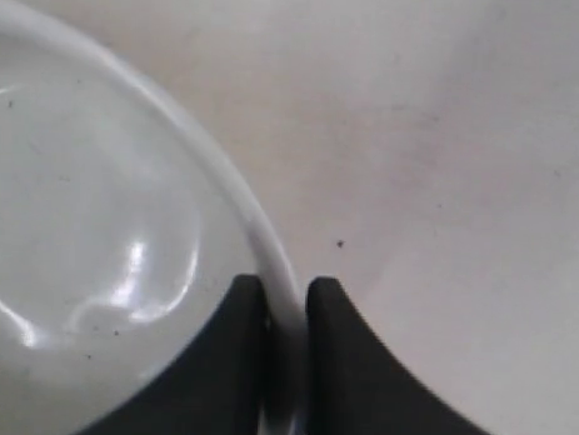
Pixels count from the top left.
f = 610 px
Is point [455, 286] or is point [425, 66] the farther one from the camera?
point [455, 286]

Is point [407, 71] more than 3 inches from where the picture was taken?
Yes.

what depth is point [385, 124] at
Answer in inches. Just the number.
5.7

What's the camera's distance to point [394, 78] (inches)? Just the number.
5.4

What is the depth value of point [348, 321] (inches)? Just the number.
3.9

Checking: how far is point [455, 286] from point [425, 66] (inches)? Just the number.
2.3

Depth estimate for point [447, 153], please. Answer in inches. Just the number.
5.8

